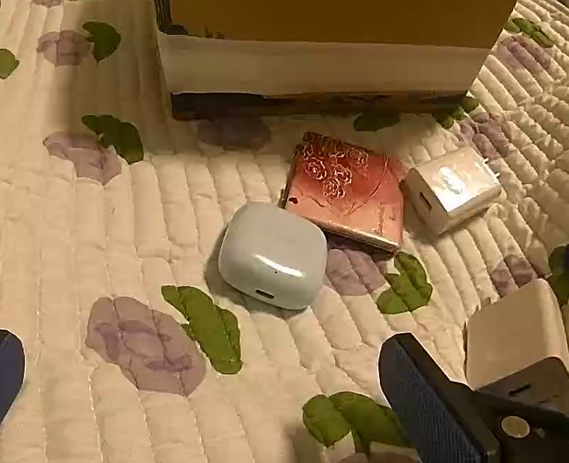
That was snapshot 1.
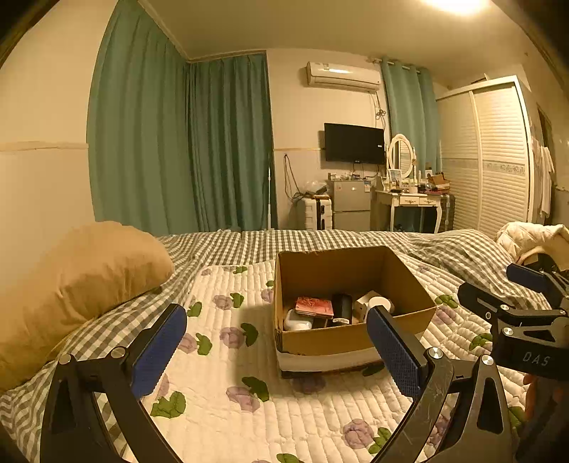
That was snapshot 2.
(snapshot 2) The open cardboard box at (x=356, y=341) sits 235 mm from the camera.
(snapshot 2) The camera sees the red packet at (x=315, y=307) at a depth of 367 mm.
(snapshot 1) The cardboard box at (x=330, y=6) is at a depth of 204 mm.
